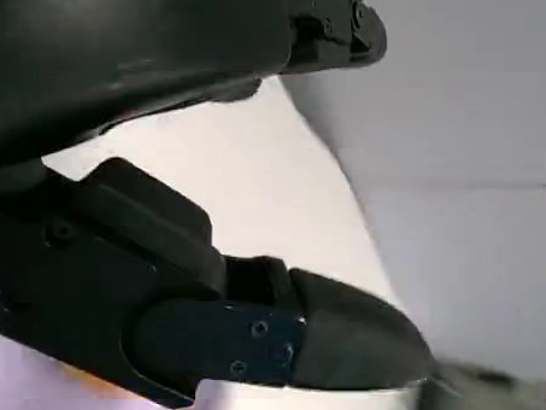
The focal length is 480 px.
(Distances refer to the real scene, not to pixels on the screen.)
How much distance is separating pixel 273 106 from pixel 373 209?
19.2cm

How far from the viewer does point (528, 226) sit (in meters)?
0.468

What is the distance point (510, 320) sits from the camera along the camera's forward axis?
587 mm

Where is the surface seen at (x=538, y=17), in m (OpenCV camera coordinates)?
(0.198, -0.140, 0.337)

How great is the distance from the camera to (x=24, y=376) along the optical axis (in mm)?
266

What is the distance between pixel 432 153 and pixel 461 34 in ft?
0.418

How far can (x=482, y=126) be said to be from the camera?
1.371 feet

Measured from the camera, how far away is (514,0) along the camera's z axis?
33.7 centimetres

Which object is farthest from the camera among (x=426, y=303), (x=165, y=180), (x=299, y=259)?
(x=426, y=303)

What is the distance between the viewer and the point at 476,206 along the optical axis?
0.482m

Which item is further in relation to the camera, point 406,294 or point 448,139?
point 406,294

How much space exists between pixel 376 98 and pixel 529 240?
220 millimetres

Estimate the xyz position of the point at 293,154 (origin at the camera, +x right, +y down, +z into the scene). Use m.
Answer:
(0.021, -0.050, 0.476)

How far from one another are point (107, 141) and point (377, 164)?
0.297m

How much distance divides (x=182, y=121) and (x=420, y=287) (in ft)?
1.366

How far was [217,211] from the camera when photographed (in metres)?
0.389

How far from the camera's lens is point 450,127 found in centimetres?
43.5

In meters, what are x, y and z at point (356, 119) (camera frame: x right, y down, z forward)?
(0.086, -0.088, 0.484)

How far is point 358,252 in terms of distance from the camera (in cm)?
58.6

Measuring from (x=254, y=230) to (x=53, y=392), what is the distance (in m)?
0.202

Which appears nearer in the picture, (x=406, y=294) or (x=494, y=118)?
(x=494, y=118)

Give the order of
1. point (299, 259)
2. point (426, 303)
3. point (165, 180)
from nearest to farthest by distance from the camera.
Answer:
point (165, 180), point (299, 259), point (426, 303)

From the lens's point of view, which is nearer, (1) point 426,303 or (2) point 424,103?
(2) point 424,103
